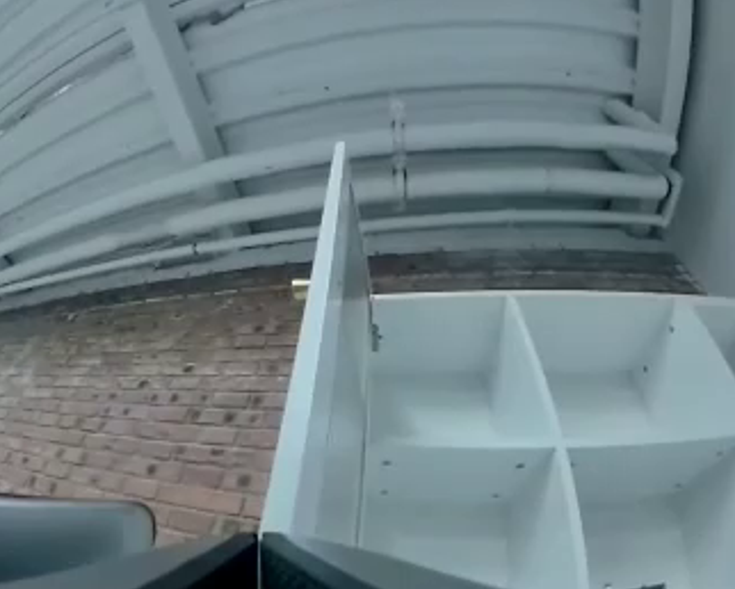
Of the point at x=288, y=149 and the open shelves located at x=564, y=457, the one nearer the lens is the open shelves located at x=564, y=457.
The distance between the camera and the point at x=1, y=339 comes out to 49.8 inches.
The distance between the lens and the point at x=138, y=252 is 52.7 inches.
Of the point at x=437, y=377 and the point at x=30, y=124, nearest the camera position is the point at x=437, y=377.
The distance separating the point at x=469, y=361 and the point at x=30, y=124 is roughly 88.9 inches.
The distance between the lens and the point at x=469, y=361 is 31.8 inches.
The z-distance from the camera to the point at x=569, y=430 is 27.9 inches.
